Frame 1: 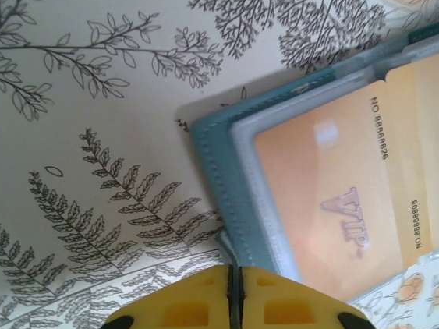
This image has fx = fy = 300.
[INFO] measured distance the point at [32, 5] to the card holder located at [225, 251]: 9.8 cm.
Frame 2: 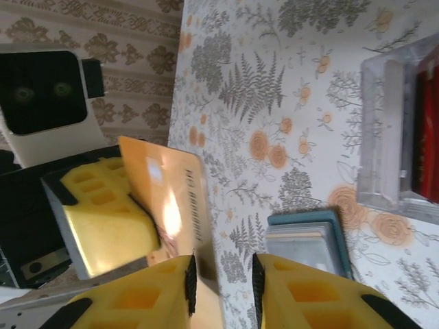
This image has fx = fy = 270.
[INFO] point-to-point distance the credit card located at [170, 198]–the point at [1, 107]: 11.2 cm.
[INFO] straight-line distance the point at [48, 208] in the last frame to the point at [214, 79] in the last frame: 36.9 cm.
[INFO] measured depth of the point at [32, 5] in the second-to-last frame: 8.3 cm.
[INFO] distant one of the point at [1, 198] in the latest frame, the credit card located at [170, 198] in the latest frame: The point at [1, 198] in the latest frame.
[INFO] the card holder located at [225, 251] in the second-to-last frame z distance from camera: 11.6 cm.
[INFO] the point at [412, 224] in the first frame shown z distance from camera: 12.7 cm.
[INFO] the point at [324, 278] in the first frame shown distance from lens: 12.3 cm.
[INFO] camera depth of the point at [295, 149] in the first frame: 10.7 cm.
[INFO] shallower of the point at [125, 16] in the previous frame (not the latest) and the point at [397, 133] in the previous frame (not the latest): The point at [125, 16] in the previous frame (not the latest).
